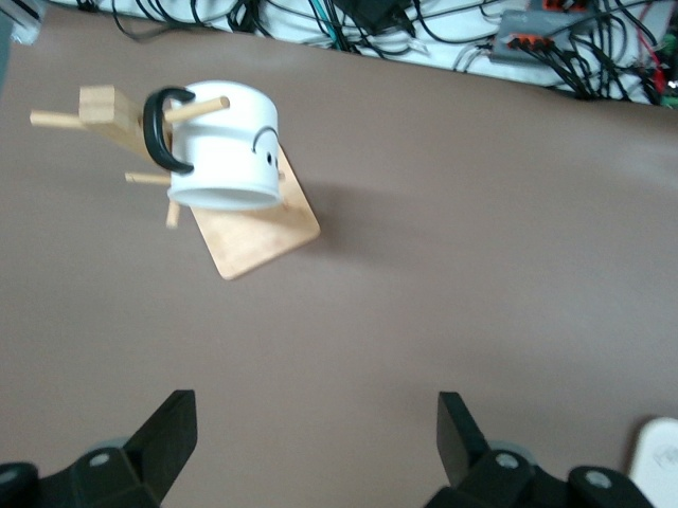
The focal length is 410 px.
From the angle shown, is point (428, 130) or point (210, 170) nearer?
point (210, 170)

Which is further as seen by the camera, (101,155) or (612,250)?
(101,155)

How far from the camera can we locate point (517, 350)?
557mm

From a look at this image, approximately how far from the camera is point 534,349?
0.555m

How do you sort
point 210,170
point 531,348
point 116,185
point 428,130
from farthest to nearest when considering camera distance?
point 116,185
point 428,130
point 531,348
point 210,170

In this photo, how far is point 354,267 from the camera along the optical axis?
0.588 m

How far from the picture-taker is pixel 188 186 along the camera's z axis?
31.6 centimetres

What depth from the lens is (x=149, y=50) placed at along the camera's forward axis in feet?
2.115

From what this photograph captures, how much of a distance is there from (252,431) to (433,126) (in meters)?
0.509

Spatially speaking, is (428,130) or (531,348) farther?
(428,130)

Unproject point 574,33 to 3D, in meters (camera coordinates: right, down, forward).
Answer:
(0.321, -0.312, 0.563)

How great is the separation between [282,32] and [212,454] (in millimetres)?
644

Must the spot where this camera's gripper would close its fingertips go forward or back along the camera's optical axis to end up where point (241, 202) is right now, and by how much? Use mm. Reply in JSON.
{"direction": "forward", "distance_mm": 217}

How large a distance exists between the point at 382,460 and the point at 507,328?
0.820 feet

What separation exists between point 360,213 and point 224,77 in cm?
30.1

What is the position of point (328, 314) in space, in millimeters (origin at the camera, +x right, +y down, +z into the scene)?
(-19, 80, 585)

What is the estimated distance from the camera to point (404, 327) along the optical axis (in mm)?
574

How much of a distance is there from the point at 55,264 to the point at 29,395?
0.661 feet

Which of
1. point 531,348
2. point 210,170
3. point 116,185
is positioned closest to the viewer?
point 210,170

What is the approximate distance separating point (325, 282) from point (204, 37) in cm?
42.8

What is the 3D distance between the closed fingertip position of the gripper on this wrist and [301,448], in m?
0.459

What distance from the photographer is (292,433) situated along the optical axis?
57.6 cm

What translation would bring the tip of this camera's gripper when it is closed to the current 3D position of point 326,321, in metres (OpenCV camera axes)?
(-0.012, 0.027, 0.421)

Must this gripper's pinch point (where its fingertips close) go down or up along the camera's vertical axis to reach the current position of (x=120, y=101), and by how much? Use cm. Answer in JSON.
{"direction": "up", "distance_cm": 17.2}

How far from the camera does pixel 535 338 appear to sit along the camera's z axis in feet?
1.826

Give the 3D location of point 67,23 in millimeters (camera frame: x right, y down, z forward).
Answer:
(-446, -381, 661)

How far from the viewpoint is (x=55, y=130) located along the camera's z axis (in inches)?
25.60
